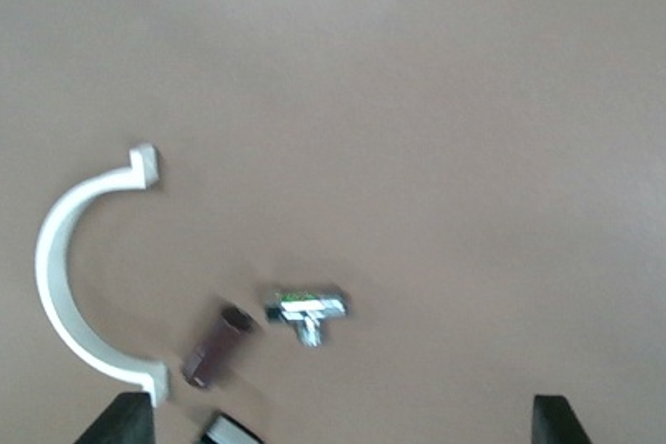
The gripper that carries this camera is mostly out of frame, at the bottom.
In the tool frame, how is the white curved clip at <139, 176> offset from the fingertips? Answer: Left 16.8 cm; up 4.3 cm; forward 31.0 cm.
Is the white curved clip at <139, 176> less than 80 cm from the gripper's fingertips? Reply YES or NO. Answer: YES.
